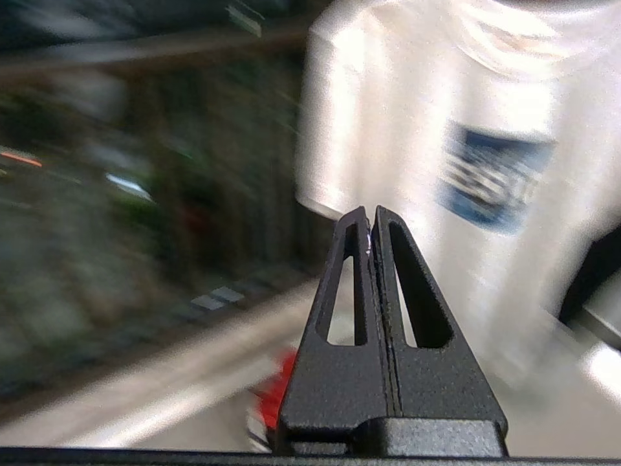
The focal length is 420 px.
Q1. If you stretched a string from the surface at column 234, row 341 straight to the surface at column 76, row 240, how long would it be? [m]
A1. 0.535m

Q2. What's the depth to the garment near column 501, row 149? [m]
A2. 0.602m

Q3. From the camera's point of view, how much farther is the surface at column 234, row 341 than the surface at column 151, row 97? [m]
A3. 0.398m

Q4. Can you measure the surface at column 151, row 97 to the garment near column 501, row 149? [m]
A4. 0.694m

